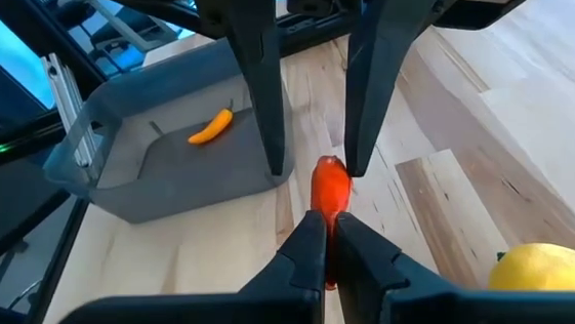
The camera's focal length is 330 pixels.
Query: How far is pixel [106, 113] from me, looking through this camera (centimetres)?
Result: 39.0 centimetres
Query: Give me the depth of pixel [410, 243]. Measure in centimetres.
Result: 21.5 centimetres
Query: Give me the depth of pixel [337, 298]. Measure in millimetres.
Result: 209 millimetres
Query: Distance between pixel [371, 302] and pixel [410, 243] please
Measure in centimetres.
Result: 16.6 centimetres
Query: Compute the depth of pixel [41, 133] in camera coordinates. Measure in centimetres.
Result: 49.5 centimetres
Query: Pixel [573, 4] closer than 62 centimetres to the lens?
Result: yes
